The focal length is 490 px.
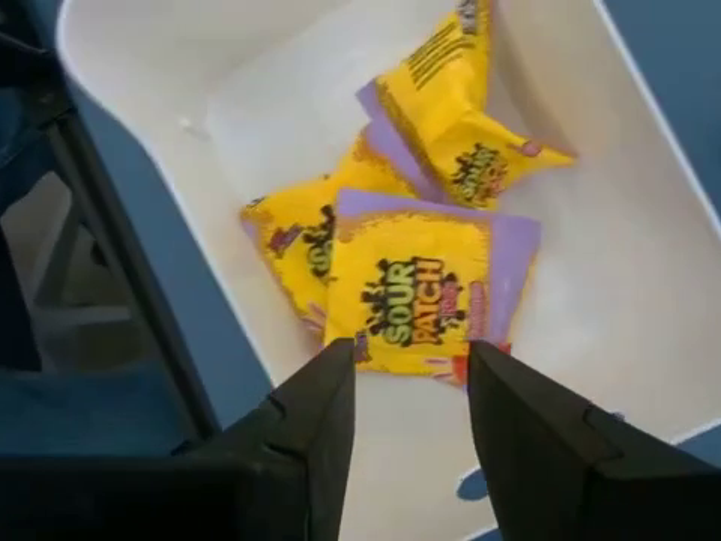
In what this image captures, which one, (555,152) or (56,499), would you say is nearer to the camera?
(56,499)

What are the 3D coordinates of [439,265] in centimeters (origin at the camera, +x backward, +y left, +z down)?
(-19.2, -3.1, -0.2)

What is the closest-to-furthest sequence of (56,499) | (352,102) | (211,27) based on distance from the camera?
(56,499) < (211,27) < (352,102)

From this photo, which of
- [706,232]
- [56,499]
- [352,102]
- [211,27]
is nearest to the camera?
[56,499]

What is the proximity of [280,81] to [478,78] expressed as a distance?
90 millimetres

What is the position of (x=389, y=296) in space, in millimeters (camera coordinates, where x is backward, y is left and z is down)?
(-193, -12, 10)

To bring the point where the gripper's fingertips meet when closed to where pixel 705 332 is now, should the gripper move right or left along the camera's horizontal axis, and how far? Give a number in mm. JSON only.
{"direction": "right", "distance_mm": 83}

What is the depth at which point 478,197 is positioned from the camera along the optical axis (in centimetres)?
18.8

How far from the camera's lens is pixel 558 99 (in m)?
0.162

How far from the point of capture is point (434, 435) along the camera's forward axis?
185 mm

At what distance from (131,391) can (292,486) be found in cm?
42.5

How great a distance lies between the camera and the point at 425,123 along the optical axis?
0.570 feet

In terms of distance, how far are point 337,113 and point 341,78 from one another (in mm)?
15

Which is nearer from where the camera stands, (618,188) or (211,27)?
(618,188)

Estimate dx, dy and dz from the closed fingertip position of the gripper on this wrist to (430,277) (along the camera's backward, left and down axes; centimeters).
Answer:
(-8.3, -1.5, -1.6)

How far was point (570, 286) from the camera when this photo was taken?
0.202 metres

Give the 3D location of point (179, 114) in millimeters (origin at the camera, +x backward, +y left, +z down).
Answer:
(-196, 72, -62)

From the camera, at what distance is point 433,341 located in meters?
0.197

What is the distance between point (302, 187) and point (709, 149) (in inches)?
6.69

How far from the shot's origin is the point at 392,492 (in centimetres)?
16.2

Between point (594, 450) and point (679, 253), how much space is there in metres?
0.101

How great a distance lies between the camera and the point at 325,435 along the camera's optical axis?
67 mm

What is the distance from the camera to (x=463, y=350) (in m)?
0.196

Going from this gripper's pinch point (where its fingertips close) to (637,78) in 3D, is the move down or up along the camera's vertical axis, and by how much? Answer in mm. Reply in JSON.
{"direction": "up", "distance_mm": 67}

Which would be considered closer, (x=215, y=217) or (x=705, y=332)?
(x=705, y=332)

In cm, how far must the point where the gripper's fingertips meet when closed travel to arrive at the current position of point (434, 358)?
9.4

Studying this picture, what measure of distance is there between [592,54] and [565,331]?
0.360ft
